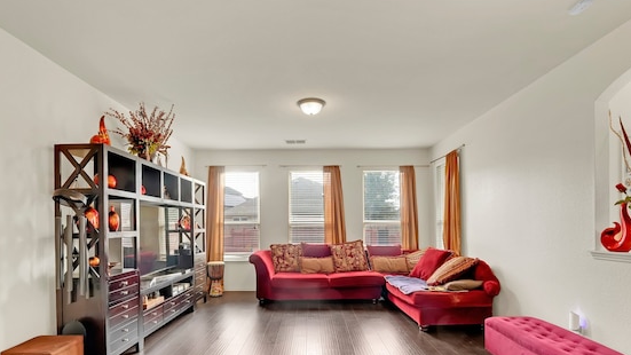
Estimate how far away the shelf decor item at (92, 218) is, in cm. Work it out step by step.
Edges: (88, 207), (98, 228)
True size ≈ 19.6 cm
Size in pixels = sqrt((98 - 88)^2 + (228 - 207)^2) = 23 px
Focal length ≈ 340 px
Distance = focal length * true size / size in pixels = 340 * 19.6 / 23 = 289.7 cm
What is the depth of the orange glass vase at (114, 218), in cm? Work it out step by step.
Edges: (114, 206), (114, 231)
True size ≈ 23.3 cm
Size in pixels = 231 - 206 = 25 px
Distance = focal length * true size / size in pixels = 340 * 23.3 / 25 = 316.9 cm
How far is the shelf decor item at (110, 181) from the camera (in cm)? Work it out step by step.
Edges: (93, 181), (117, 181)
True size ≈ 21.6 cm
Size in pixels = 117 - 93 = 24 px
Distance = focal length * true size / size in pixels = 340 * 21.6 / 24 = 306.0 cm
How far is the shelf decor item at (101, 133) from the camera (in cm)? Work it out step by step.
Edges: (103, 115), (102, 144)
True size ≈ 27.0 cm
Size in pixels = sqrt((103 - 102)^2 + (144 - 115)^2) = 29 px
Distance = focal length * true size / size in pixels = 340 * 27.0 / 29 = 316.6 cm
